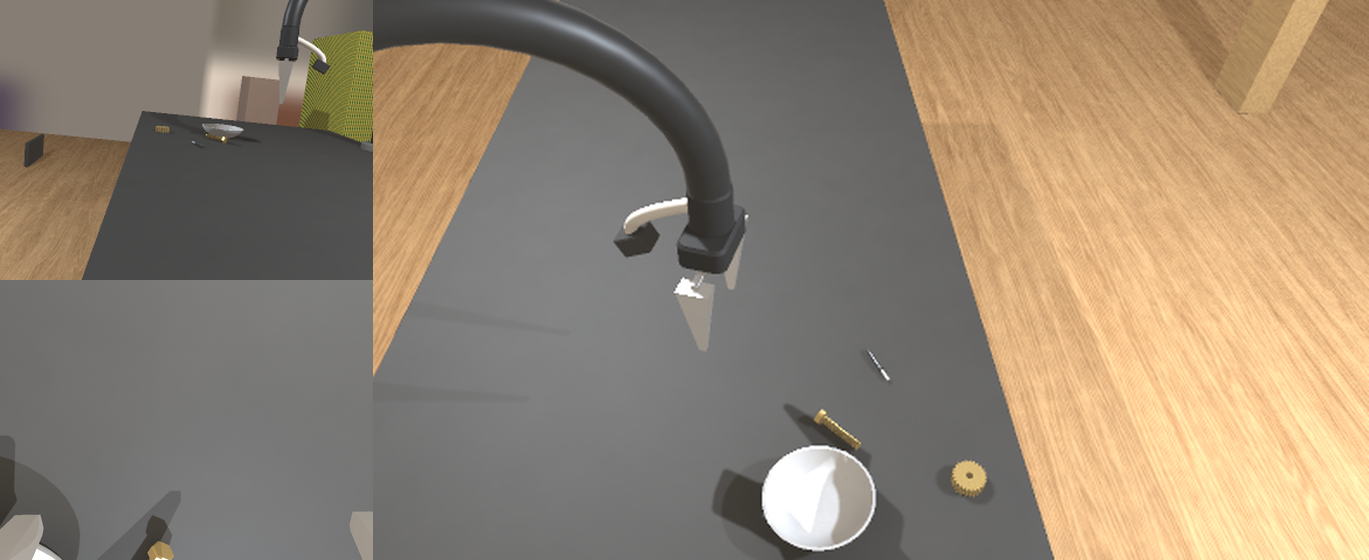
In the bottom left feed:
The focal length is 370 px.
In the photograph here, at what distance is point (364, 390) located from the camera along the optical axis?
0.721ft

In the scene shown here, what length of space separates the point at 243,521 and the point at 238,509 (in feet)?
0.037

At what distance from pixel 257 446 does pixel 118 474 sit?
92mm

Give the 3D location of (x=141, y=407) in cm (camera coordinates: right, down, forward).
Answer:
(-2.7, -0.8, 22.6)

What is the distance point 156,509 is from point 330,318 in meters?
0.165

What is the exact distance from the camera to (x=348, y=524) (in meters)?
0.264

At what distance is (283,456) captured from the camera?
240 mm

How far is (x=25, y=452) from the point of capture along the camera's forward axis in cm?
24.1

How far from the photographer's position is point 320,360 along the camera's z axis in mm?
212

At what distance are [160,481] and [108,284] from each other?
12.5cm

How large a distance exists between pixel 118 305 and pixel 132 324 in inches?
0.48

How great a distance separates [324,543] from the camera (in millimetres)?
272

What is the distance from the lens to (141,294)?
0.198 metres

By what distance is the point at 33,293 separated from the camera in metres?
0.199

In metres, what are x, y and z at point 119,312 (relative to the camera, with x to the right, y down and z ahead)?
(-0.036, -0.058, 0.202)

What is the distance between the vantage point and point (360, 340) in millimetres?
207

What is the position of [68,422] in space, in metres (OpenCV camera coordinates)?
(-0.071, 0.001, 0.231)
